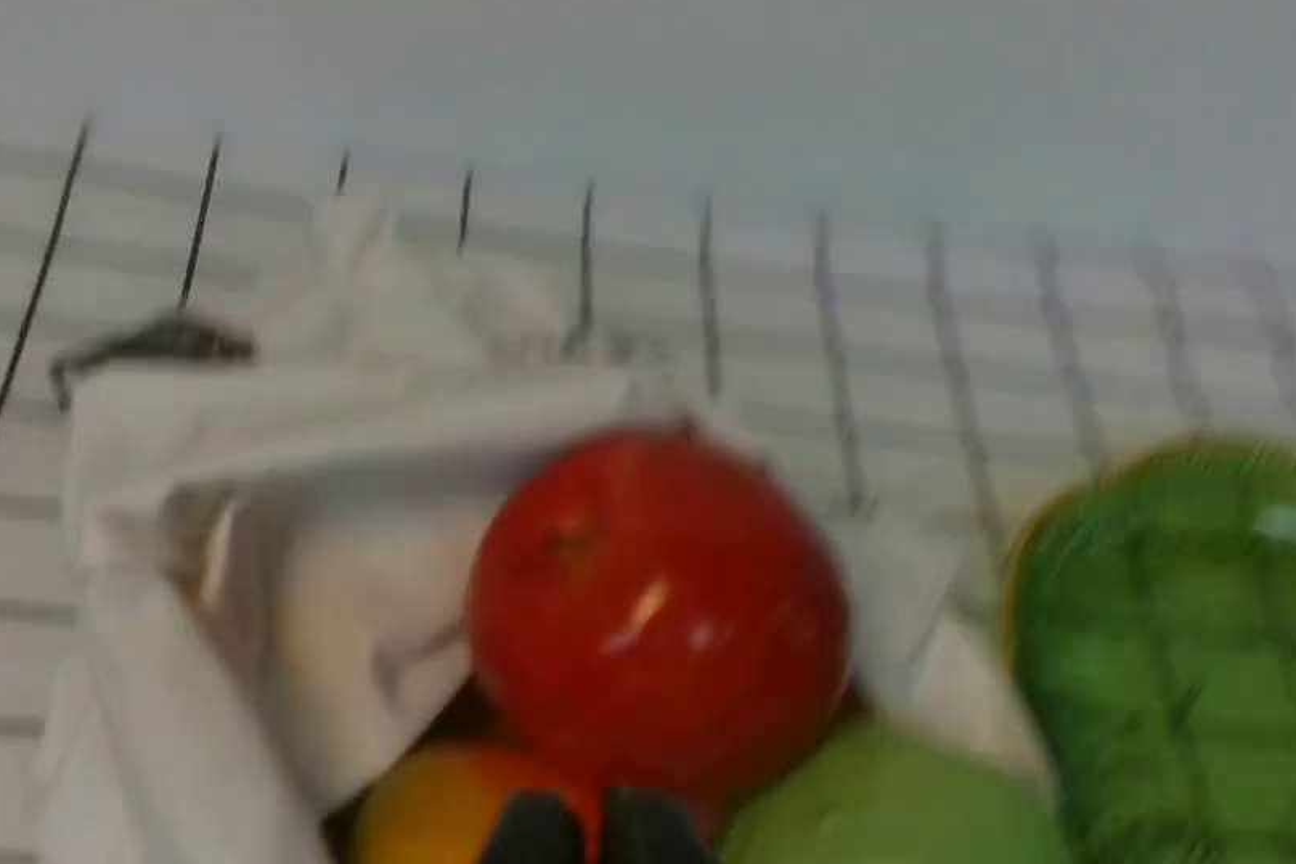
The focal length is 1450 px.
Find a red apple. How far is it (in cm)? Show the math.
Location: (656, 591)
Endpoints: (485, 535), (838, 696)
Apparent span = √((838 - 485)² + (696 - 535)²) = 388 px
Real span ≈ 7.9 cm
Distance = focal length · real span / apparent span = 1450 · 7.9 / 388 = 29.5 cm
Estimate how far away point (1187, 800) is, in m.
0.445
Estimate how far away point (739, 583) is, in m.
0.279
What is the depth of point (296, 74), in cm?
53.3
